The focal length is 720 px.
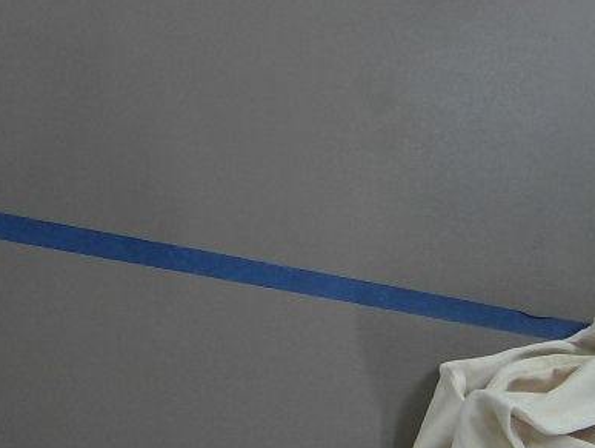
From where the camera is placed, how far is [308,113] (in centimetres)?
30.9

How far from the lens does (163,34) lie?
298 millimetres

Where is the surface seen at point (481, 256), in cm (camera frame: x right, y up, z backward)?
(8.1, -1.4, -31.9)

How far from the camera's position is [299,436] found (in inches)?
11.17

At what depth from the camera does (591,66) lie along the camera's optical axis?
0.355 metres

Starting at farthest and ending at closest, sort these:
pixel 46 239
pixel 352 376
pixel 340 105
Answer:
1. pixel 340 105
2. pixel 352 376
3. pixel 46 239

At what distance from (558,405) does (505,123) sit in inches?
5.00

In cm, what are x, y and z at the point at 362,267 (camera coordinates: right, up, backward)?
(2.7, -1.8, -30.3)

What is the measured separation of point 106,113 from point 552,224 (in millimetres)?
205

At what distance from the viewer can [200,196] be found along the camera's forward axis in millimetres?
290

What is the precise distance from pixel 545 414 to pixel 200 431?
13.2 cm

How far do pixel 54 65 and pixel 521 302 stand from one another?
22.3 centimetres

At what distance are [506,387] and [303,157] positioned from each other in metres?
0.124

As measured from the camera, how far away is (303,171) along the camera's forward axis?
0.303 metres

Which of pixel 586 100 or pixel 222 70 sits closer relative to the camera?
pixel 222 70

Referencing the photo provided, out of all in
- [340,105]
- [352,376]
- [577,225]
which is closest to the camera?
[352,376]

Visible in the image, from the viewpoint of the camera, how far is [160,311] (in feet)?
0.911

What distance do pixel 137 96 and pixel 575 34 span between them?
0.220 metres

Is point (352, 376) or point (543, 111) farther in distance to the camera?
point (543, 111)

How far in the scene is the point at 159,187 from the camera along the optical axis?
0.286 meters

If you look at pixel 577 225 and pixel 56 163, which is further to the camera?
pixel 577 225

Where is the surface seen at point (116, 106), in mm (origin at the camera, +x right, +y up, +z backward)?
(-74, 47, -287)

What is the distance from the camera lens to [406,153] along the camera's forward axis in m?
0.318
